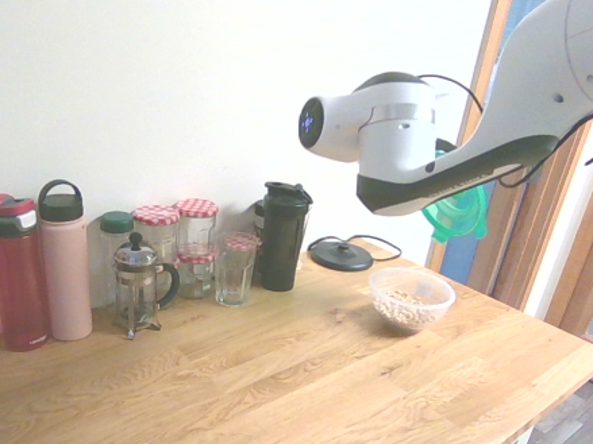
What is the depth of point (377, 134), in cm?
66.2
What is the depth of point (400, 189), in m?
0.64
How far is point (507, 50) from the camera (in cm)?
49.3
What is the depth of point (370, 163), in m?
0.67
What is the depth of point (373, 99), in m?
0.66
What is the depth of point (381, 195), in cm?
65.7
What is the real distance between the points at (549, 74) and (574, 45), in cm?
3.1
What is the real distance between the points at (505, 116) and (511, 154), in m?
0.04
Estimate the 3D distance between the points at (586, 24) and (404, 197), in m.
0.25
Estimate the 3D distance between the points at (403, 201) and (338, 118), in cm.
14.1
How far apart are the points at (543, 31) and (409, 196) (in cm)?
22.0
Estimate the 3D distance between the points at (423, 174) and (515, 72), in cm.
15.0
